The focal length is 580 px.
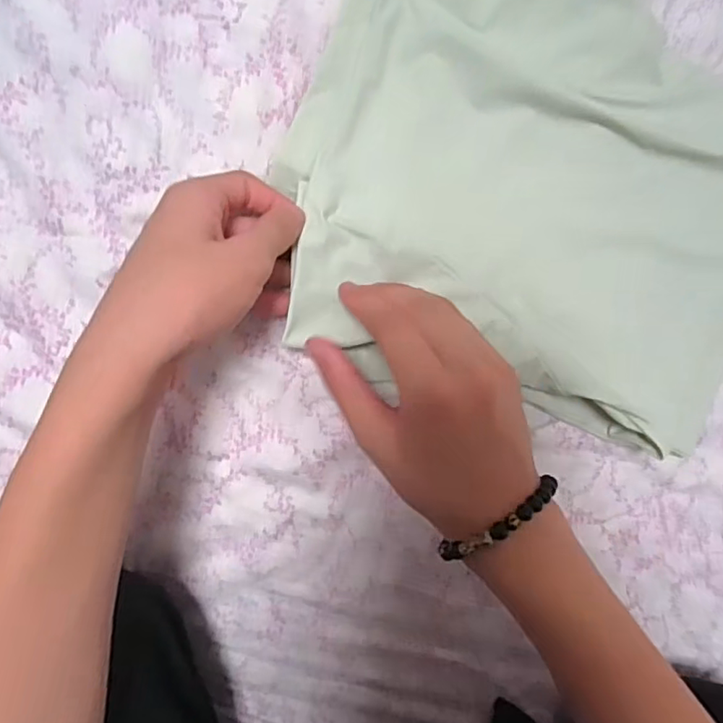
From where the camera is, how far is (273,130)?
0.310 meters

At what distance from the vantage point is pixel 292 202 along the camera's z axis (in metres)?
0.305

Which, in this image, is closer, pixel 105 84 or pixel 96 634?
pixel 96 634

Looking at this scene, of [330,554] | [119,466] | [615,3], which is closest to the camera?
[119,466]

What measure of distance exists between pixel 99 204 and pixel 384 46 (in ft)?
0.571

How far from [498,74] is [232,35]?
144mm

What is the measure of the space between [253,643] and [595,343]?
0.912ft

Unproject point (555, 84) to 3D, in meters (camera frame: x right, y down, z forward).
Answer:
(0.106, -0.151, 0.305)

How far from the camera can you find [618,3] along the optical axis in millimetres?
295

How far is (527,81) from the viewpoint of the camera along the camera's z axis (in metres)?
0.307

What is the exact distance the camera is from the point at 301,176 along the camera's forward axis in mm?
308

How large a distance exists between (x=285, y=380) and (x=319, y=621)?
153 mm

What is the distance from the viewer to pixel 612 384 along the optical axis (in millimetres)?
324

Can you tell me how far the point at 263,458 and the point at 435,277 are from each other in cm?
14.4

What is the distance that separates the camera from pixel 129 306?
228mm

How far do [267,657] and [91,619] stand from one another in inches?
6.79

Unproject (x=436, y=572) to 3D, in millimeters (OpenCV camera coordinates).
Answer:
(48, 132, 370)

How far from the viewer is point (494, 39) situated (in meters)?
0.302

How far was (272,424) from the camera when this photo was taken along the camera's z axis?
1.123 feet

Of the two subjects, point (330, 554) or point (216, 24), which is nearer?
point (216, 24)

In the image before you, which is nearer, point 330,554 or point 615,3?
point 615,3

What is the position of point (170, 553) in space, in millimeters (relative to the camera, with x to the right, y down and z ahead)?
(-114, 115, 364)

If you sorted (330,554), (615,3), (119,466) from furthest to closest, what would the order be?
(330,554), (615,3), (119,466)
